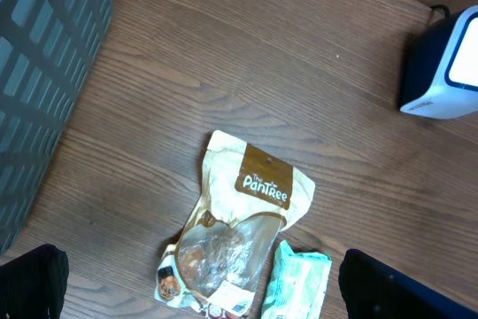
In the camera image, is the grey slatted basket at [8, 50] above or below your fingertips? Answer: above
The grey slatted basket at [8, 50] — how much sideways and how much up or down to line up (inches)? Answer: left by 4.4 and up by 2.2
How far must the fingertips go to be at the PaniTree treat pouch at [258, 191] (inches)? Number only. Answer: 9.6
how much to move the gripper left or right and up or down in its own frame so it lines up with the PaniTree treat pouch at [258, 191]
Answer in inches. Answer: right by 2.6 and down by 4.2
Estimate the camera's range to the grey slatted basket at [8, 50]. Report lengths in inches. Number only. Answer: 6.5
